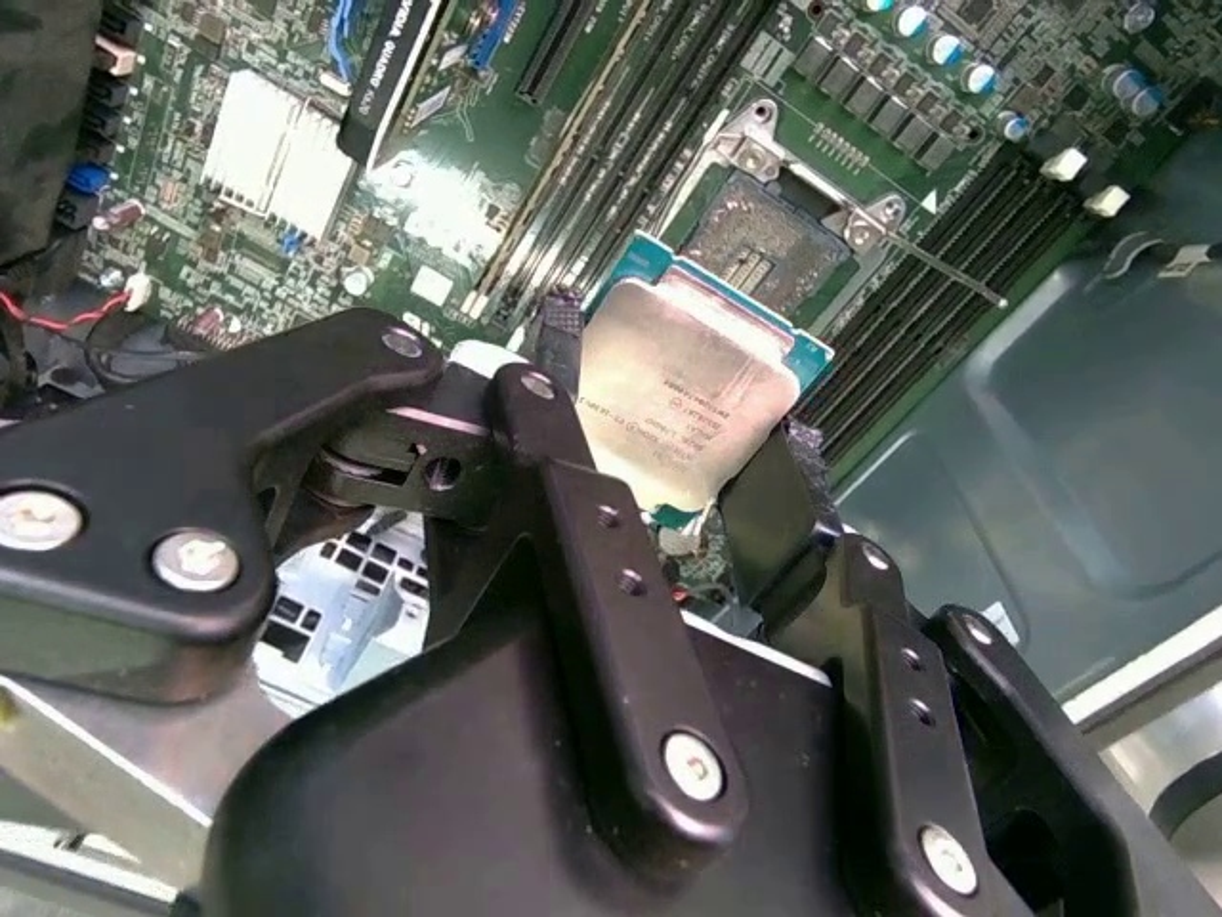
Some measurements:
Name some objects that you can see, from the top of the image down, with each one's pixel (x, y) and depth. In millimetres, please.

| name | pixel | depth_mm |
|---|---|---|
| black memory slot | [564, 29] | 235 |
| black memory slot | [701, 94] | 242 |
| silver heatsink | [272, 153] | 255 |
| black memory slot | [590, 161] | 254 |
| green motherboard | [884, 178] | 254 |
| metal CPU socket | [772, 251] | 268 |
| black memory slot | [919, 321] | 279 |

